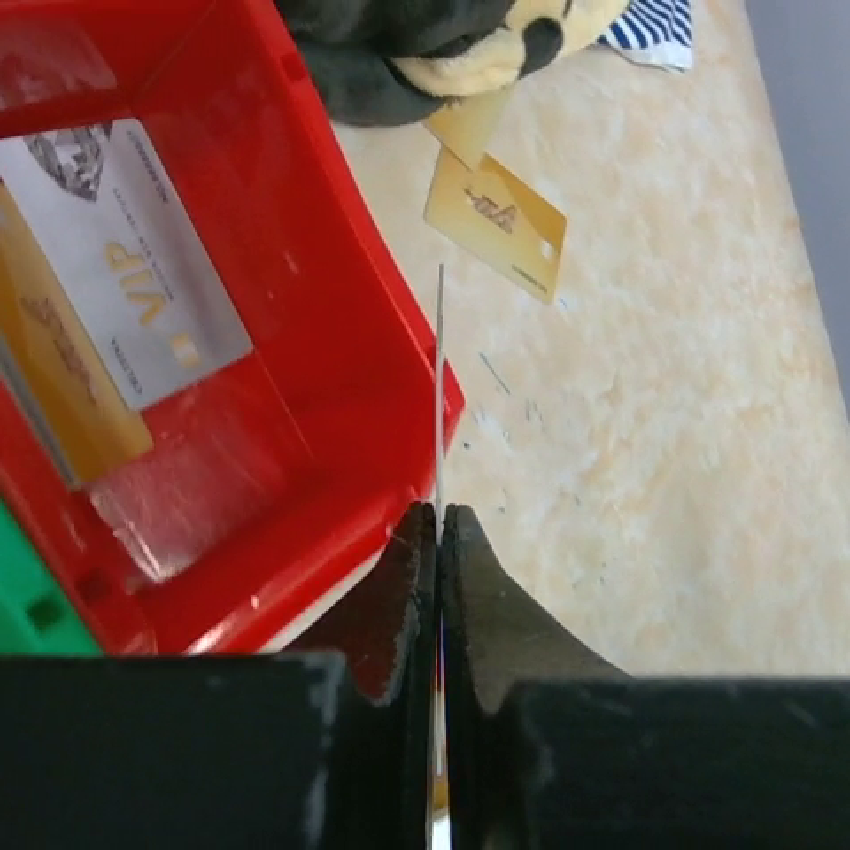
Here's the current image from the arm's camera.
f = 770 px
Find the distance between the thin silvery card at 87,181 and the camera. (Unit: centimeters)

23 centimeters

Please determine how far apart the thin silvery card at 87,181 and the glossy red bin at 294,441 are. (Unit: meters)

0.11 meters

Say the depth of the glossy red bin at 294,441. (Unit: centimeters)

27 centimeters

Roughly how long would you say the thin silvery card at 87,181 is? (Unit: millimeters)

86 millimeters

